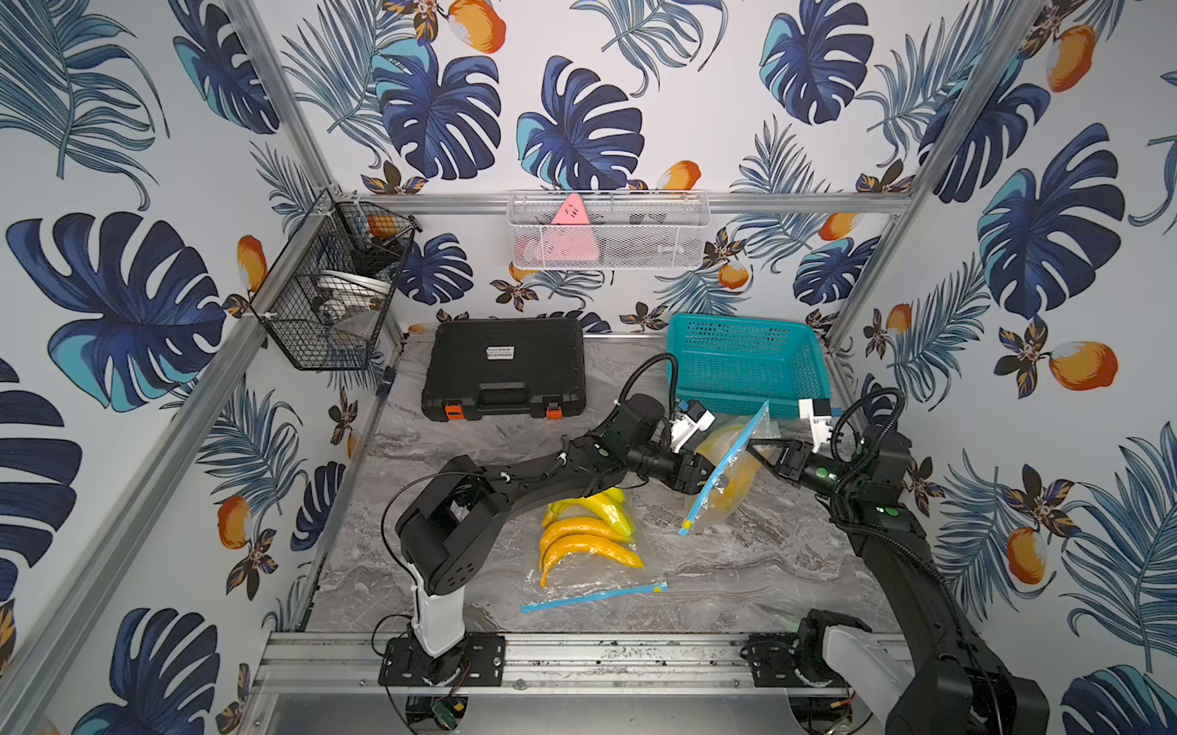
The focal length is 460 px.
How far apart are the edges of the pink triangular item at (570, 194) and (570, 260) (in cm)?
12.7
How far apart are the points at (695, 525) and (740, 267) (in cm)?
68.2
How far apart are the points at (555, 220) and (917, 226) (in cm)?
75.9
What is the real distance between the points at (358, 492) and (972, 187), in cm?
131.9
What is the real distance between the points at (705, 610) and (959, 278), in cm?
76.1
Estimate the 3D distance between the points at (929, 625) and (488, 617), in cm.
65.2
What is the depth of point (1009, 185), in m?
0.743
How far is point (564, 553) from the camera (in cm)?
85.3
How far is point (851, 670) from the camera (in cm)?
58.3
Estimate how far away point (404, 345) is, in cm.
125.1
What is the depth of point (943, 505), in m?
0.880
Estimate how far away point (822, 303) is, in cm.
120.3
